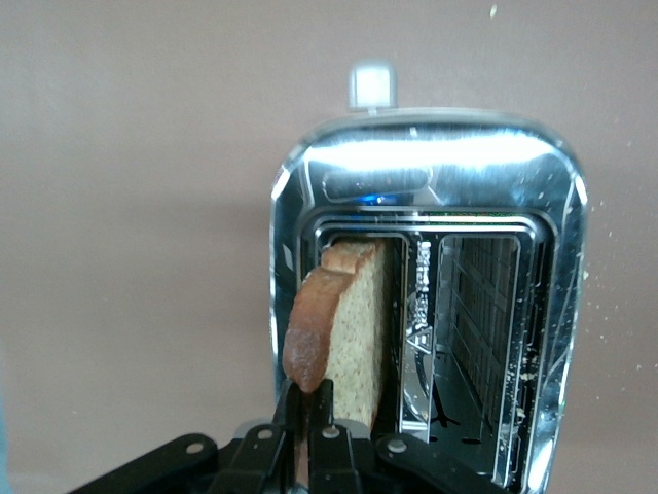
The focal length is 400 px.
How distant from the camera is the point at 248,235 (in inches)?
14.96

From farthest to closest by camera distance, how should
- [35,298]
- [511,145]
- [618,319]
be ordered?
[35,298], [618,319], [511,145]

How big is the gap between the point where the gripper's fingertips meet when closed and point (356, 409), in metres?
0.029

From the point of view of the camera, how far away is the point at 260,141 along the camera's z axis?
0.359 metres

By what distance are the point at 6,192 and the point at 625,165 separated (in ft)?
1.888

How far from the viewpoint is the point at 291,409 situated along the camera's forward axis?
0.137 meters

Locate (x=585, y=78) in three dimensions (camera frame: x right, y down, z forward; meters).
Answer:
(0.209, -0.143, 0.327)

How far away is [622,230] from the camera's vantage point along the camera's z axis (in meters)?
0.353

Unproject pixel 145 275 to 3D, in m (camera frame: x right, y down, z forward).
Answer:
(-0.188, 0.024, 0.398)

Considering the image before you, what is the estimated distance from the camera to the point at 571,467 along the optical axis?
41.2 centimetres

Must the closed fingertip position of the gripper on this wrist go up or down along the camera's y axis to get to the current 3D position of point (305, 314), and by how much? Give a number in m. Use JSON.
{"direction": "up", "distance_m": 0.038}

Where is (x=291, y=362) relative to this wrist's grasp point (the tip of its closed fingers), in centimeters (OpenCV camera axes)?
(-0.5, -2.0, -1.4)

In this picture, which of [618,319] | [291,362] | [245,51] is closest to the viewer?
[291,362]

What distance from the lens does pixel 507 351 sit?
19.8 centimetres

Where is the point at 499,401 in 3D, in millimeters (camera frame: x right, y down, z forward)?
(88, 79, 208)

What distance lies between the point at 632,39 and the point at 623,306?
0.750 ft

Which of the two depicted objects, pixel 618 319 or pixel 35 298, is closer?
pixel 618 319

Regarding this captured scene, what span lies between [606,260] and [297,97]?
1.032ft

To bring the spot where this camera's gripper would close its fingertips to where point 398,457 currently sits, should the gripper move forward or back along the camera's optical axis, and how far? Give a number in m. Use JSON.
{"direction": "back", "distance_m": 0.060}

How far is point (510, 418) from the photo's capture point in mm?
206

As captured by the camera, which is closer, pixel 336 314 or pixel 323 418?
pixel 323 418

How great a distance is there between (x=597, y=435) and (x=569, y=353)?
28.9 cm

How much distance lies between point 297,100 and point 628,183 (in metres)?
0.297

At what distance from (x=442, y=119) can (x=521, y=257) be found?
0.242ft

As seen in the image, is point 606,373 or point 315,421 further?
point 606,373

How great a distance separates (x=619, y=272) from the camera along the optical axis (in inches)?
14.24

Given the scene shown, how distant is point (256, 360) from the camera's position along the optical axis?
1.348 feet
